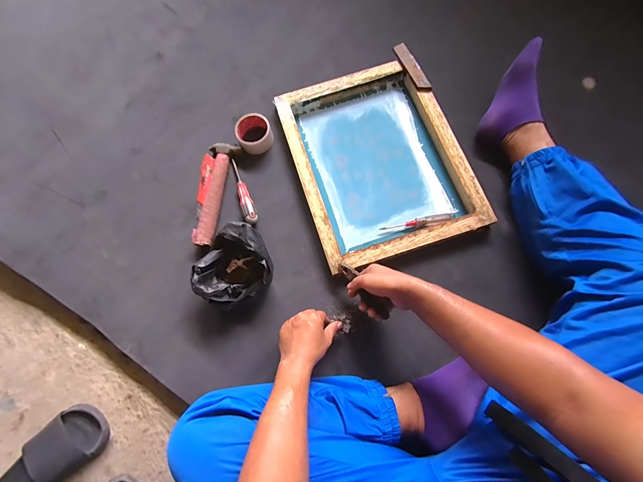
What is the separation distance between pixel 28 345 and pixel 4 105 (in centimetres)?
63.2

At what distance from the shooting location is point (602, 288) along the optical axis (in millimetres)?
449

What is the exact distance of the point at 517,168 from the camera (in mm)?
638

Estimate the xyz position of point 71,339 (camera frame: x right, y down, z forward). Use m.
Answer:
(-0.580, 0.229, 0.682)

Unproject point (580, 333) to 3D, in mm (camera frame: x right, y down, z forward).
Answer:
(391, 140, 444)

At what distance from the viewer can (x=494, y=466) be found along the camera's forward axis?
0.412 metres

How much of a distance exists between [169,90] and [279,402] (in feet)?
2.648

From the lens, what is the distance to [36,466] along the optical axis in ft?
1.792

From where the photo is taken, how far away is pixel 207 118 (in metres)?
0.774

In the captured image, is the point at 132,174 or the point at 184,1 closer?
the point at 132,174

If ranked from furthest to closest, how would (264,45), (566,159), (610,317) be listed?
1. (264,45)
2. (566,159)
3. (610,317)

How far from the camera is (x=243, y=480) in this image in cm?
36.3

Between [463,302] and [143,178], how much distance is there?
2.484ft

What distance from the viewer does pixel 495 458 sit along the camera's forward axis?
16.44 inches

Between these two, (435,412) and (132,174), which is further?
(132,174)

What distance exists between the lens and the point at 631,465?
0.252m

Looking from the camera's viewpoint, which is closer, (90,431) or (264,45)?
(90,431)

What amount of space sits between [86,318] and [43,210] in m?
0.283

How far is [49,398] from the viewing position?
2.111 ft

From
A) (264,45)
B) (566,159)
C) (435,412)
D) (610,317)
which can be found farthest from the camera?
(264,45)

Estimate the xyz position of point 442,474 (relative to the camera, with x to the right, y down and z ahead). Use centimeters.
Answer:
(17.9, 34.5, 43.4)

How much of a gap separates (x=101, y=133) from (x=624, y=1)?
68.15 inches

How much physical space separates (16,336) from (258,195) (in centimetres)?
64.8
